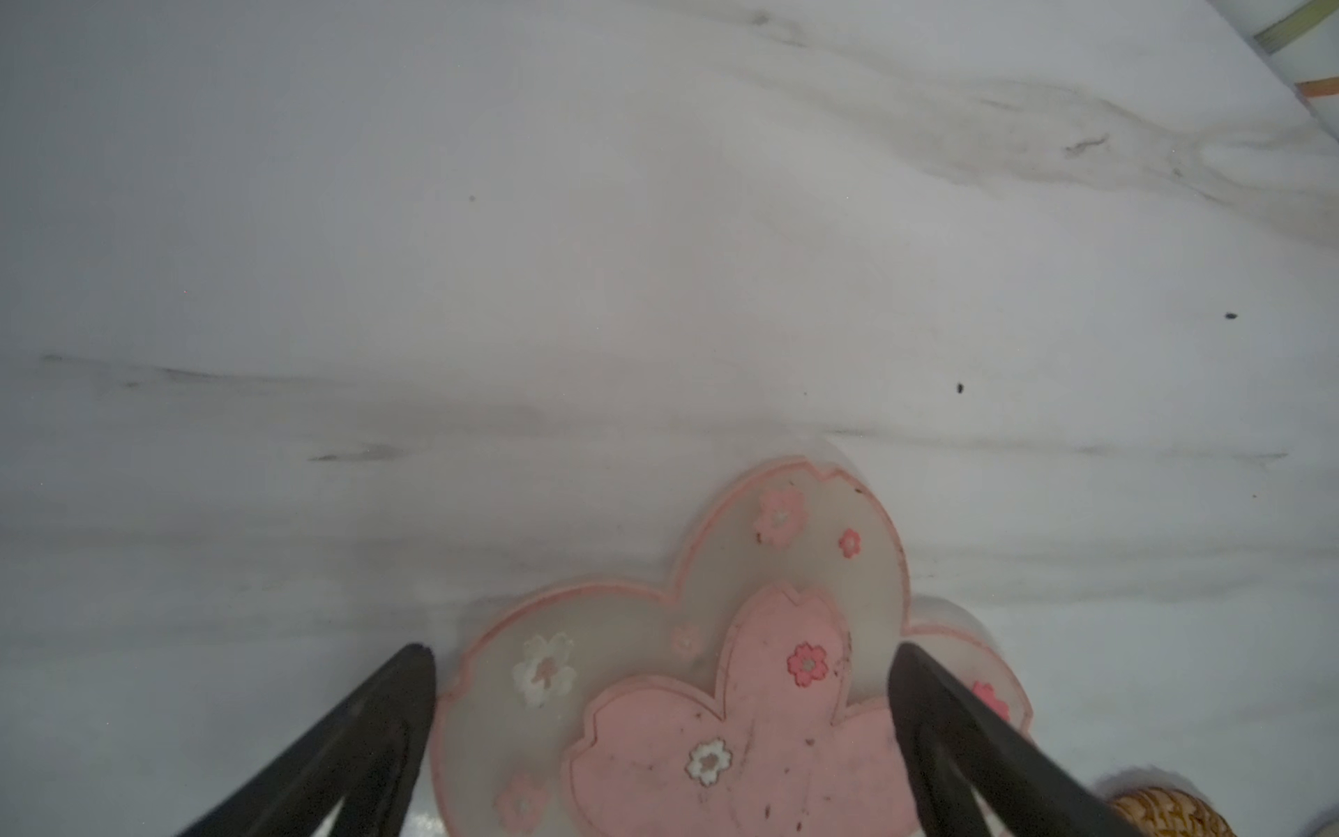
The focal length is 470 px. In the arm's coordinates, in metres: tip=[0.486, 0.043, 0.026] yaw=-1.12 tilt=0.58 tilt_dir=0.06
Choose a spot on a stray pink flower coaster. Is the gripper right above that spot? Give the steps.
Stray pink flower coaster: pixel (685, 707)
Spot straight below the gripper: (641, 643)
Error right in the picture ≈ 0.011 m
Error up in the picture ≈ -0.016 m
Picture right, in the arm's axes = (cos(yaw), sin(yaw)) = (cos(-1.12), sin(-1.12)) = (0.436, -0.900)
Picture up, in the arm's axes = (-sin(yaw), cos(yaw)) = (0.900, 0.436)
Move = error right × picture right + error up × picture up = 0.011 × (0.436, -0.900) + (-0.016) × (0.900, 0.436) = (-0.010, -0.017) m
Target = tip + move = (0.486, 0.043) + (-0.010, -0.017) = (0.476, 0.026) m
Distance to move = √((-0.010)² + (-0.017)²) = 0.01972 m
Lined up (within 0.02 m)? 0.01972 < 0.02, so yes
